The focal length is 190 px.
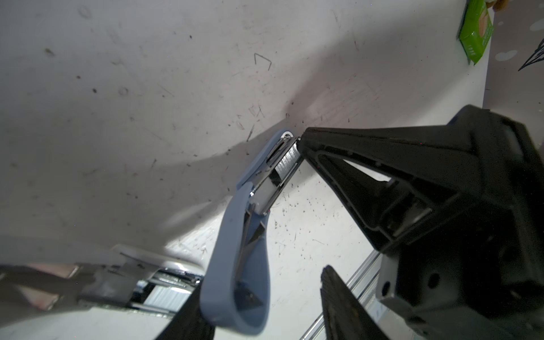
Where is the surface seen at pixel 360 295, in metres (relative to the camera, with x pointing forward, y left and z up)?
(0.258, -0.121, -0.164)

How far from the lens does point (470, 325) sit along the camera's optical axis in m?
0.070

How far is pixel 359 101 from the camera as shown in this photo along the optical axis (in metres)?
0.176

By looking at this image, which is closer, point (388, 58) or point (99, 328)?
point (99, 328)

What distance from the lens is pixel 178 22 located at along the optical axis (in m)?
0.092

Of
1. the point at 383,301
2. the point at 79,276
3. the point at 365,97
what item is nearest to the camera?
the point at 79,276

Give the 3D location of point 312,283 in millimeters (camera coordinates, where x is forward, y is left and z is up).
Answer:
(193, -42, -111)

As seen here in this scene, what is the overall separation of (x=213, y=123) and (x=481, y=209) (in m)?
0.123

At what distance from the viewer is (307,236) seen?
176 mm

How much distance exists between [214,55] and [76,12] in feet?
0.176

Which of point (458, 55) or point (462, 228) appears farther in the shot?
point (458, 55)

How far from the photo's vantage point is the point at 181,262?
0.117 m

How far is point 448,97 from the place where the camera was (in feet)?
0.944

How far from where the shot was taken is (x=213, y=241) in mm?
126

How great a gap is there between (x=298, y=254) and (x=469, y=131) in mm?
141

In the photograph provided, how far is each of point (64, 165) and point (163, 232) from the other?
0.052m

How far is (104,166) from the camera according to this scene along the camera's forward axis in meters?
0.088

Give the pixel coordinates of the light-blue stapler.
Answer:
(235, 265)
